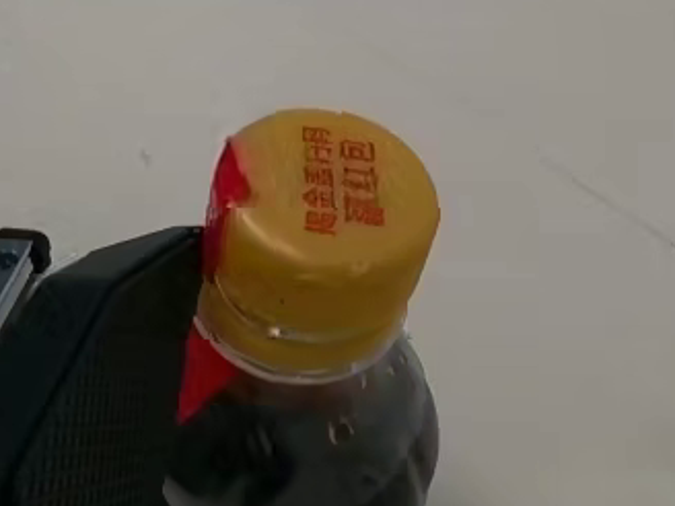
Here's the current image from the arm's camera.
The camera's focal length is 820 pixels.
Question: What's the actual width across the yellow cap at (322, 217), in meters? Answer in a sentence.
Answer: The physical width of the yellow cap at (322, 217) comes out to 0.03 m.

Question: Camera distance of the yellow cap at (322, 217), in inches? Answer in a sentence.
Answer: The camera is separated from the yellow cap at (322, 217) by 4 in.

